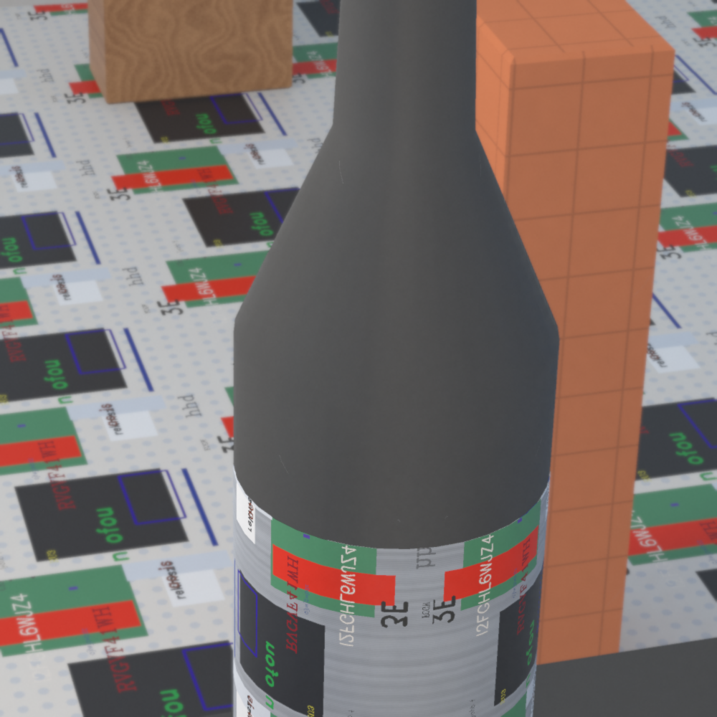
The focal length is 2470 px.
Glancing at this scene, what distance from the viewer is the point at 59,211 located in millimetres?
2879

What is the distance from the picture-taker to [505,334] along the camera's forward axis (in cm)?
55.0

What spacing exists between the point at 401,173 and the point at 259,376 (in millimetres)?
58

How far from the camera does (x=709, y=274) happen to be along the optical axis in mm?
2780

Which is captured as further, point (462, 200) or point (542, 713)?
point (542, 713)

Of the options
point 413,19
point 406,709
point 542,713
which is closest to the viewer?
point 413,19

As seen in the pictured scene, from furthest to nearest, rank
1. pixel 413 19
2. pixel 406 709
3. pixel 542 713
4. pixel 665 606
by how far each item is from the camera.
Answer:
pixel 665 606 > pixel 542 713 > pixel 406 709 > pixel 413 19

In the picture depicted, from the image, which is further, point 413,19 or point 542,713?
point 542,713

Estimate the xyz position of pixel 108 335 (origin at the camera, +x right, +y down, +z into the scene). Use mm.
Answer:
(-266, -25, 2624)

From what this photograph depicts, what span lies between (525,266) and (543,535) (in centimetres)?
7.1

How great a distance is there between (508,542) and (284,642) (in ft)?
0.193

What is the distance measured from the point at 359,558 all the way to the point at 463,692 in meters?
0.048

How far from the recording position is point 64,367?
2562mm

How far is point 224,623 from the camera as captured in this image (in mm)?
2175

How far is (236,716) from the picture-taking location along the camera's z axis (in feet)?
2.032

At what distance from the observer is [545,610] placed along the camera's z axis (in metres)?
2.036

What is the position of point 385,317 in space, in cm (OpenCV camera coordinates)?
(0.6, -0.9, 54.0)

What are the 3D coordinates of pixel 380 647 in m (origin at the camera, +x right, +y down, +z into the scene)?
(0.005, 0.067, 0.574)

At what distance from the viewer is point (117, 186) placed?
2.941 metres

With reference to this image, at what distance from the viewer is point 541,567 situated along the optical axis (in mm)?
597

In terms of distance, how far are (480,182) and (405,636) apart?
0.108 metres

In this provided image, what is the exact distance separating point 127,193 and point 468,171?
7.897 ft
